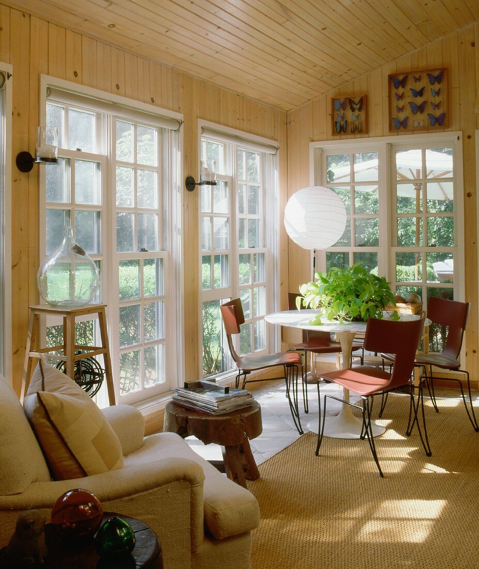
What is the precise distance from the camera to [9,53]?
299 centimetres

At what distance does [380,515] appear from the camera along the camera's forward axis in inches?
108

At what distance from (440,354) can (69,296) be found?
9.16 feet

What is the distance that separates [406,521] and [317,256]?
3345 millimetres

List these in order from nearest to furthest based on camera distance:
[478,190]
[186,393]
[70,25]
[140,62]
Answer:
[186,393]
[70,25]
[140,62]
[478,190]

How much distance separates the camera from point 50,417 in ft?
5.58

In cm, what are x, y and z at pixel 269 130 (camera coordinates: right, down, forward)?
(29, -151, 549)

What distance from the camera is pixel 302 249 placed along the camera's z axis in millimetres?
5723

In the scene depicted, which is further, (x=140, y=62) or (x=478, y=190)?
(x=478, y=190)

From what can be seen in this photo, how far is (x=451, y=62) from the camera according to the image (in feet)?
16.8

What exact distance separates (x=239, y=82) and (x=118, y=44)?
141cm

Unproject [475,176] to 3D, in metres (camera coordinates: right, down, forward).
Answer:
(2.14, -0.98, 5.09)

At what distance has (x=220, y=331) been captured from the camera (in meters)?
4.96

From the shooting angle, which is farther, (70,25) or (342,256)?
(342,256)

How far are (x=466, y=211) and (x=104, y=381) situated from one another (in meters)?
3.55

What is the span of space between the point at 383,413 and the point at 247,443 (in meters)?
1.85

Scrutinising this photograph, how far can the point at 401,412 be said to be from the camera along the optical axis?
14.5 ft

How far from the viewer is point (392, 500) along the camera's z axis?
9.53 feet

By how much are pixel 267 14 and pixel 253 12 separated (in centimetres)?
13

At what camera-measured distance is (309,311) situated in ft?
14.4

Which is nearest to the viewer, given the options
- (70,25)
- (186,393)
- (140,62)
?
(186,393)

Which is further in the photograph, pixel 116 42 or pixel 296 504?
pixel 116 42

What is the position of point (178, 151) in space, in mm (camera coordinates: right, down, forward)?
(-462, -1008, 4262)
